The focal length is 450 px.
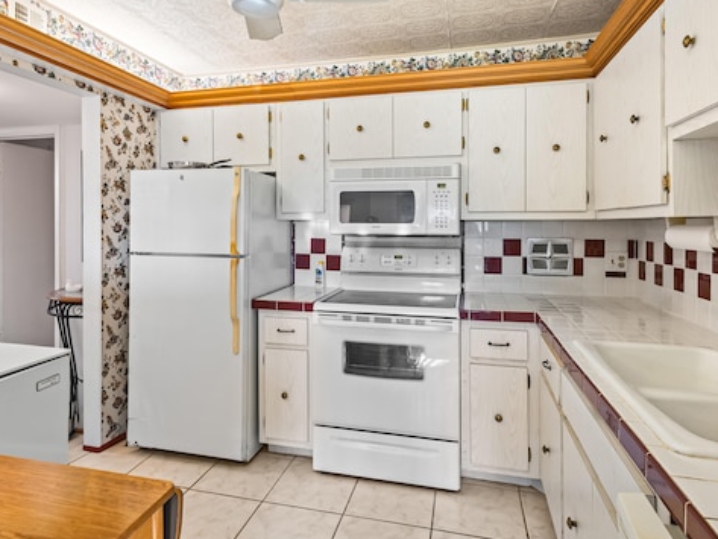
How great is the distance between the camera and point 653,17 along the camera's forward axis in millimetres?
1697

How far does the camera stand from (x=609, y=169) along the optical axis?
7.37ft

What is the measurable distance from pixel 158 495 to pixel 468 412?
1789 millimetres

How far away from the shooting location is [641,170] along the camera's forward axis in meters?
1.84

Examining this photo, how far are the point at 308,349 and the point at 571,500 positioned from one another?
4.83ft

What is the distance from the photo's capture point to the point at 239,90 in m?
2.89

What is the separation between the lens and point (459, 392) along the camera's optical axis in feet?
7.73

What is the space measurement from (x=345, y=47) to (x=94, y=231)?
1925mm

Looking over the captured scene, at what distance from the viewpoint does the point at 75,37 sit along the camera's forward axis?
2480 mm

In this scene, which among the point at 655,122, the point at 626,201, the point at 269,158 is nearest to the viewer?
the point at 655,122

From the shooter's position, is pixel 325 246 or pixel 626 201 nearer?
pixel 626 201

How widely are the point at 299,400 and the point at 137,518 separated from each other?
179cm

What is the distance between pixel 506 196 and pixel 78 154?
3.79 m

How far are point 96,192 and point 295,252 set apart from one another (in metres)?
1.29

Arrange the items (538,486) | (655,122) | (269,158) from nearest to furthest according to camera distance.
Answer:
(655,122) → (538,486) → (269,158)

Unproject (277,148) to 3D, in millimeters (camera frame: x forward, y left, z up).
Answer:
(2900, 533, 788)

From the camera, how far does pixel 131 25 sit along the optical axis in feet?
8.25

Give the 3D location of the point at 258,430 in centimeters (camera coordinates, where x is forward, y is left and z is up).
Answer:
(270, 59, -95)

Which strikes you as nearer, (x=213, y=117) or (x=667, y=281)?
(x=667, y=281)

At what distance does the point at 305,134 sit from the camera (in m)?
2.84

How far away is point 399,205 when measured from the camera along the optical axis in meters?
2.63

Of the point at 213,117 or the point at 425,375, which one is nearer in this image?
the point at 425,375

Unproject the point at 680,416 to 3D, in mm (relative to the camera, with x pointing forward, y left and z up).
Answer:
(1229, -841, -384)
